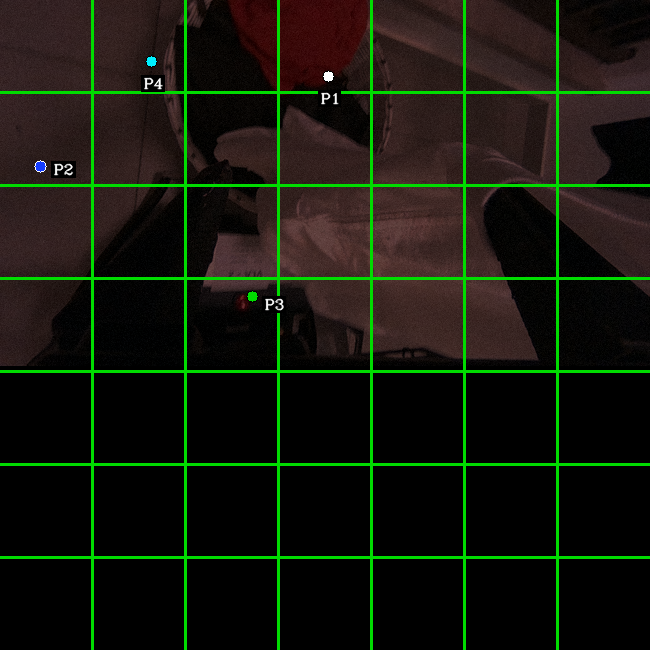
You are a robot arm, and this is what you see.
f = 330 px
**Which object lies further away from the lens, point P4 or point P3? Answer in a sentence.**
Between point P4 and point P3, the object deeper in the scene is point P4.

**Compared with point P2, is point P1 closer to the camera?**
yes

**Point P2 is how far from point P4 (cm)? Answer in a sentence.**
Between point P4 and point P2, the distance is 30.7 cm.

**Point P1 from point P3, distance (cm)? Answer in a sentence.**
The direct distance between point P1 and point P3 works out to 38.8 cm.

